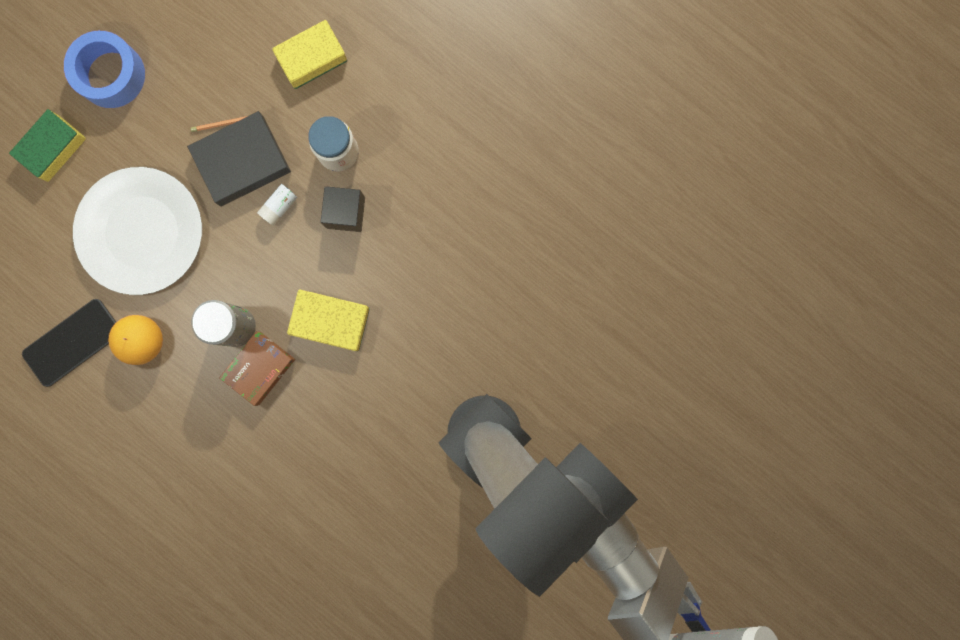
<question>Give the depth of the box at [257, 368] relative to the camera.
A. 1.3 meters B. 2.5 meters</question>
<answer>A. 1.3 meters</answer>
<question>In this picture, how far from the camera is the plate at [137, 230]?
A. 1.4 meters B. 9.3 meters C. 4.9 meters D. 2.6 meters</question>
<answer>A. 1.4 meters</answer>
<question>Tell me the distance between the camera and the jar at [333, 143].
A. 0.9 meters B. 1.3 meters</question>
<answer>B. 1.3 meters</answer>
<question>How far back from the lens is the surface at [147, 476]?
A. 0.8 meters B. 1.4 meters C. 0.5 meters D. 0.3 meters</question>
<answer>B. 1.4 meters</answer>
<question>Given 0.7 meters, is the surface at [495, 577] nearer the camera than that?
A. Yes B. No</question>
<answer>B. No</answer>
<question>Check whether the distance from the camera to the surface at [835, 421] exceeds 0.7 meters.
A. No B. Yes</question>
<answer>B. Yes</answer>
<question>What is the depth value of the surface at [705, 190]?
A. 2.4 meters B. 1.4 meters</question>
<answer>B. 1.4 meters</answer>
<question>Depth to the surface at [947, 70], please.
A. 0.4 meters B. 0.8 meters C. 2.6 meters D. 1.4 meters</question>
<answer>D. 1.4 meters</answer>
